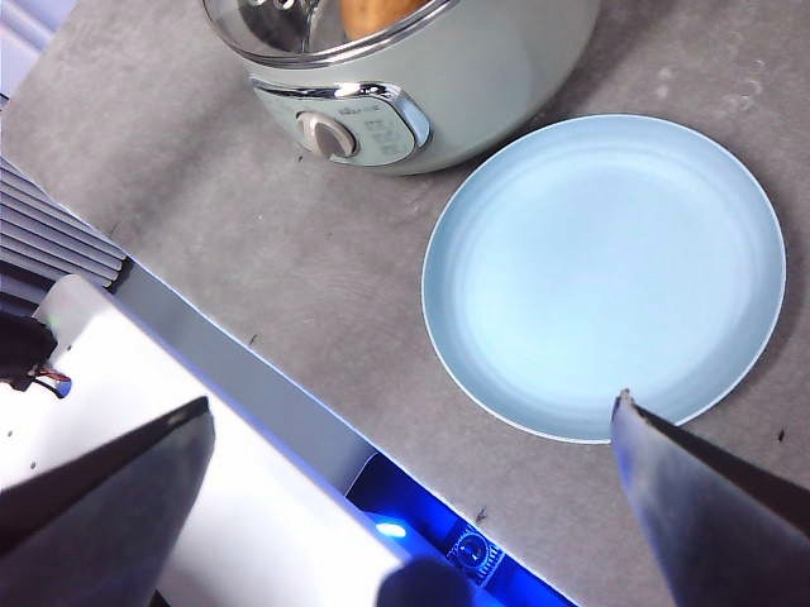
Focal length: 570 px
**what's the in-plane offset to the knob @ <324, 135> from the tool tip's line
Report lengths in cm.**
5.5 centimeters to the left; 4.1 centimeters up

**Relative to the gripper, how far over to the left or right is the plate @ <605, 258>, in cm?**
11.6 centimeters to the right

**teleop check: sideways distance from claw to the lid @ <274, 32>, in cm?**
9.2 centimeters to the left

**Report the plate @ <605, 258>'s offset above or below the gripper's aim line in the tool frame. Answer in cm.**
2.8 centimeters down

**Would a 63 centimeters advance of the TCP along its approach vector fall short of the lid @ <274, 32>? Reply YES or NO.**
NO

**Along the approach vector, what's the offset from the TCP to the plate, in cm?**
21.6 centimeters

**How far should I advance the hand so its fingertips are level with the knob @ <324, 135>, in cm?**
24.9 centimeters

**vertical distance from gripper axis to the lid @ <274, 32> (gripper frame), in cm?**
10.2 centimeters up

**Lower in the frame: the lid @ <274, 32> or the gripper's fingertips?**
the gripper's fingertips

